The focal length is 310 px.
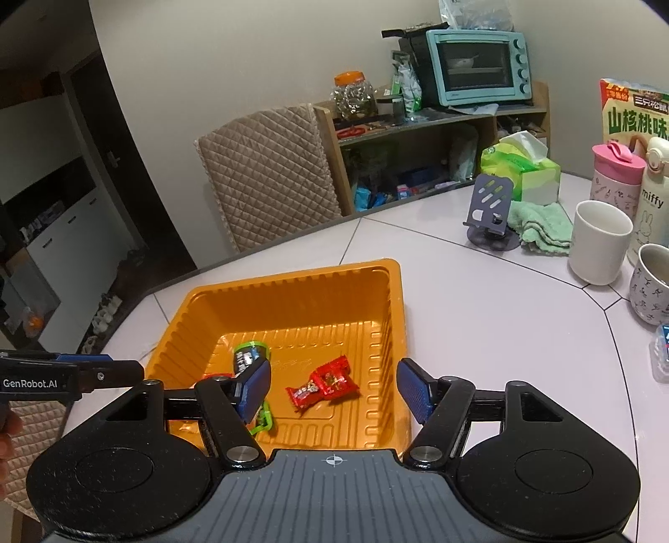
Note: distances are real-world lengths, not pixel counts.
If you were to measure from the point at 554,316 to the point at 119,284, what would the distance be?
2.939 m

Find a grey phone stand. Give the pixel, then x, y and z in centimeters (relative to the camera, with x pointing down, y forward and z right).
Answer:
[491, 208], at (-11.1, 38.3, 21.8)

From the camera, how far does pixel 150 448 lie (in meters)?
0.052

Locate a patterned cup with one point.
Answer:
(652, 287)

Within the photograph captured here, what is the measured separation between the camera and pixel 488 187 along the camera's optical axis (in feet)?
1.263

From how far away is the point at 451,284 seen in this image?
380 millimetres

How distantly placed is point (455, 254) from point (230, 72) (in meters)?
1.142

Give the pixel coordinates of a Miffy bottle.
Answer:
[654, 196]

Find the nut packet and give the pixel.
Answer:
(250, 355)

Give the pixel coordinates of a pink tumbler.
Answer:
[615,171]

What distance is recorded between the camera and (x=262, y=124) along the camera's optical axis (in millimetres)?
953

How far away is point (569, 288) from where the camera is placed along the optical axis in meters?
0.314

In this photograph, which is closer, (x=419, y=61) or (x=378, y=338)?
(x=378, y=338)

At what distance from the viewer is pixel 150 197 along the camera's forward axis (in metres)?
2.573

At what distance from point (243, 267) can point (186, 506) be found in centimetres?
52.6

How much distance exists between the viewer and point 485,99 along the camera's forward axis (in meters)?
0.914

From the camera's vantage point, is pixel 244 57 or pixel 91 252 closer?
pixel 244 57

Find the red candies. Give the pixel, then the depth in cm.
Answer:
(324, 384), 29.7 cm

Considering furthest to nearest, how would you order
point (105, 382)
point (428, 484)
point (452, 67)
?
point (452, 67) → point (105, 382) → point (428, 484)

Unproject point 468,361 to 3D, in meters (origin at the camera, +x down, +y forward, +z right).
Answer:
(0.074, 0.290, 0.135)

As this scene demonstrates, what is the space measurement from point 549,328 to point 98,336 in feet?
8.256

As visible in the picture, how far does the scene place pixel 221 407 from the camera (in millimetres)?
75

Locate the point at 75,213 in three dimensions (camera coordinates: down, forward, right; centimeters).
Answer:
(-63.8, 190.8, -218.5)
